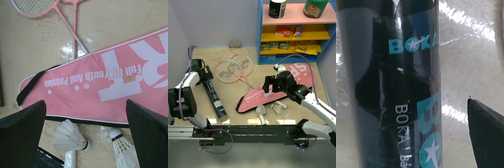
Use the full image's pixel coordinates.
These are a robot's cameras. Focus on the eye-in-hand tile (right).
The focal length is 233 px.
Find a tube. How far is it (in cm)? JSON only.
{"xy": [390, 69], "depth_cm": 13.1}
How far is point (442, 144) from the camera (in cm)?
22.3
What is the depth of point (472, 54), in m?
0.20
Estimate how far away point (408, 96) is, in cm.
13.7
